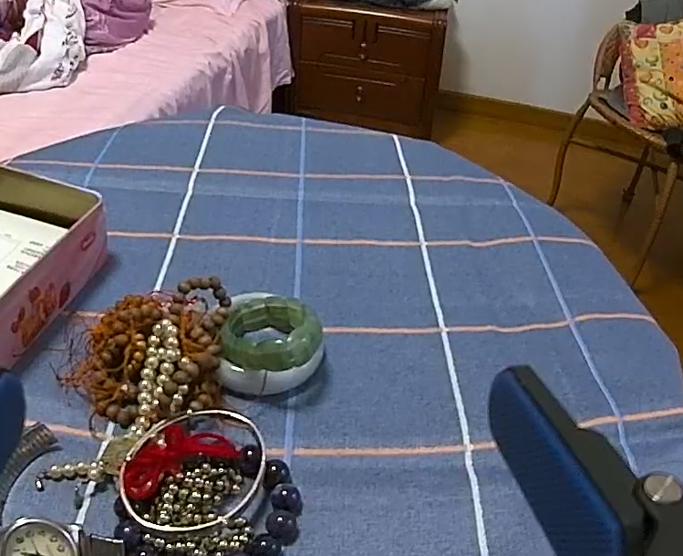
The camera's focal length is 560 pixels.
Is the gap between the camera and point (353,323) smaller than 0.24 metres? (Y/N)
N
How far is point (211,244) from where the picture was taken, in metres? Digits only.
0.40
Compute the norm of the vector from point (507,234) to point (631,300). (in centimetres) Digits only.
11
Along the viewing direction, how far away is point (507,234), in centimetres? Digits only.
43
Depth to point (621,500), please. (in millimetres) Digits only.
71
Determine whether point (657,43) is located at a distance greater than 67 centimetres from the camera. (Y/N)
Y
